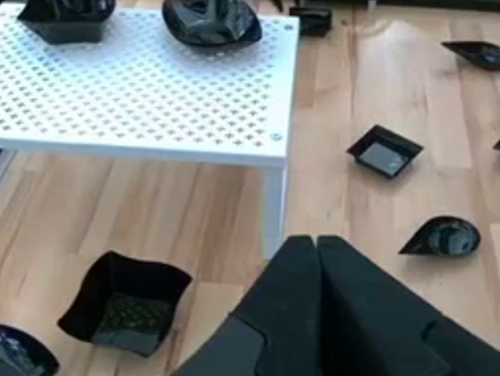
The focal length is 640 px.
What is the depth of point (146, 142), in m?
0.517
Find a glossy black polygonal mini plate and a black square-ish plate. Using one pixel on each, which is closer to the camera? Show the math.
Glossy black polygonal mini plate: pixel (119, 317), depth ≈ 52.5 cm
Black square-ish plate: pixel (384, 152), depth ≈ 70.0 cm
Compare the depths: 52.5 < 70.0
Closer: glossy black polygonal mini plate
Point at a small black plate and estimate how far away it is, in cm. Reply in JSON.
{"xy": [445, 239], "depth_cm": 60.3}
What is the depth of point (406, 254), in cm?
60.6
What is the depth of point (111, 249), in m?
0.605
